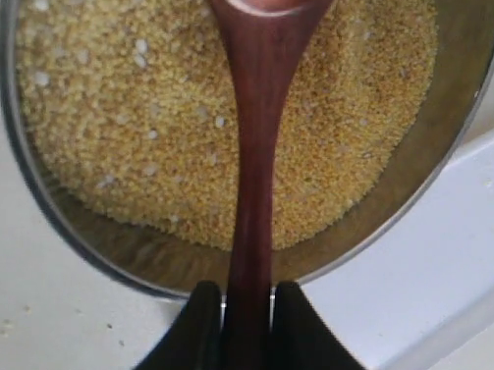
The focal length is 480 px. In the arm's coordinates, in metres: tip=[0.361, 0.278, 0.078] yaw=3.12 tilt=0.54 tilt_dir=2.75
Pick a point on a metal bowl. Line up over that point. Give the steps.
Metal bowl: pixel (154, 262)
Where the gripper would land: (193, 245)
Offset right in the picture ≈ -0.014 m
Offset up in the picture ≈ 0.004 m
Picture right, in the arm's axes = (cos(yaw), sin(yaw)) = (cos(3.12), sin(3.12)) = (-1.000, 0.022)
Picture up, in the arm's axes = (-sin(yaw), cos(yaw)) = (-0.022, -1.000)
Move = offset right × picture right + offset up × picture up = -0.014 × (-1.000, 0.022) + 0.004 × (-0.022, -1.000) = (0.014, -0.004) m
Target = tip + move = (0.361, 0.278) + (0.014, -0.004) = (0.375, 0.274) m
Length of the move = √(0.014² + (-0.004)²) = 0.015 m
Already lined up (within 0.02 m)? 0.015 < 0.02, so yes
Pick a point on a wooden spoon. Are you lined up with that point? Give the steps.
Wooden spoon: pixel (269, 17)
Where the gripper would land: (193, 245)
Offset right in the picture ≈ 0.017 m
Offset up in the picture ≈ 0.066 m
Picture right, in the arm's axes = (cos(yaw), sin(yaw)) = (cos(3.12), sin(3.12)) = (-1.000, 0.022)
Picture up, in the arm's axes = (-sin(yaw), cos(yaw)) = (-0.022, -1.000)
Move = offset right × picture right + offset up × picture up = 0.017 × (-1.000, 0.022) + 0.066 × (-0.022, -1.000) = (-0.018, -0.066) m
Target = tip + move = (0.361, 0.278) + (-0.018, -0.066) = (0.343, 0.212) m
Length of the move = √((-0.018)² + (-0.066)²) = 0.068 m
Lined up (within 0.02 m)? 0.068 ≥ 0.02, so no
